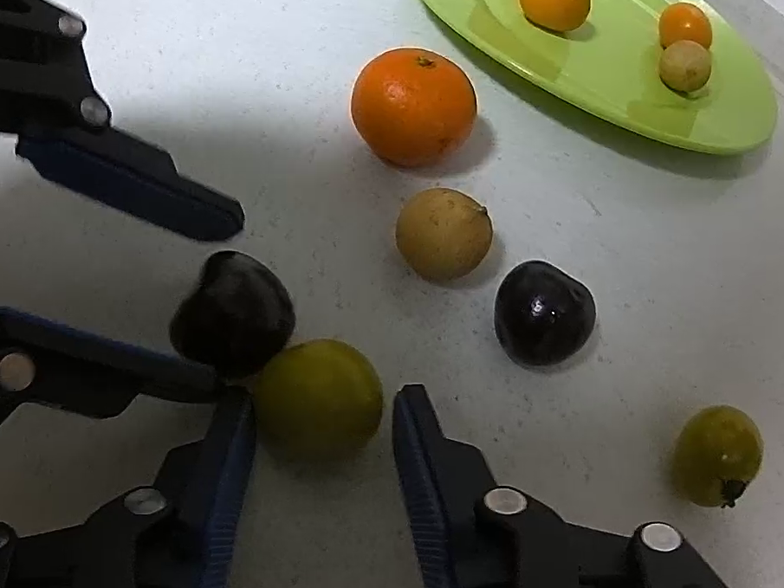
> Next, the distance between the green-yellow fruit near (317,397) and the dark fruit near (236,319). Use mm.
My estimate is 25 mm.
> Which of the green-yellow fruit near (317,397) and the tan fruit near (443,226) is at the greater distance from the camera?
The tan fruit is more distant.
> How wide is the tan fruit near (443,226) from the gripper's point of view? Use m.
Maybe 0.026 m.
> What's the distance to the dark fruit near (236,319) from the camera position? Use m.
It's roughly 0.116 m from the lens.
